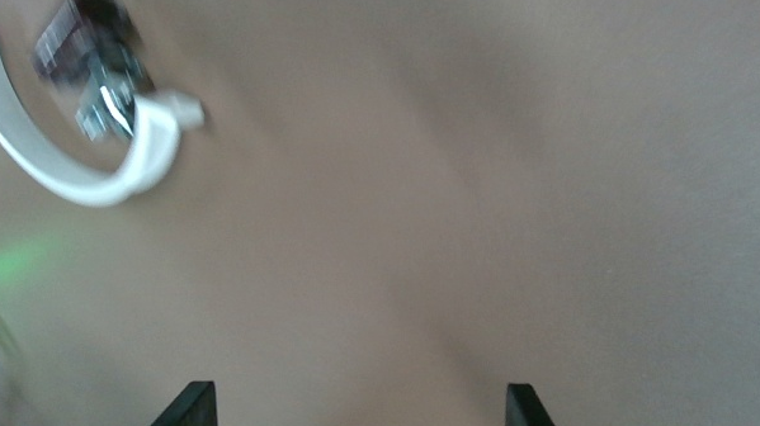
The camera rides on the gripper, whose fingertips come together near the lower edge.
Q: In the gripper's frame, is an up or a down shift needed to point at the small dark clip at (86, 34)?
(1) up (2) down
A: (1) up
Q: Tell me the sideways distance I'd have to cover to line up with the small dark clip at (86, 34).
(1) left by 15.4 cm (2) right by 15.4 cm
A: (1) left by 15.4 cm
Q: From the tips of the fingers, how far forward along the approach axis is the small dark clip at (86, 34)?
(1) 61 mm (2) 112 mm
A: (2) 112 mm
